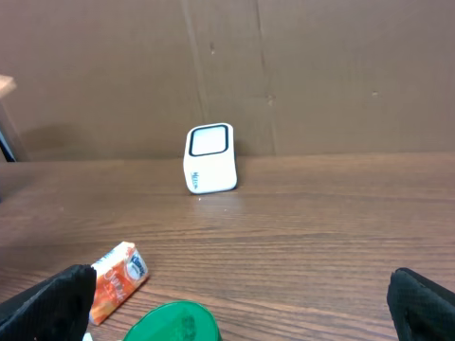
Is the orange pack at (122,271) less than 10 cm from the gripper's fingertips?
no
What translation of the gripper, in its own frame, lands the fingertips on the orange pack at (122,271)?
13.3 cm to the left / 17.1 cm down / 18.7 cm forward
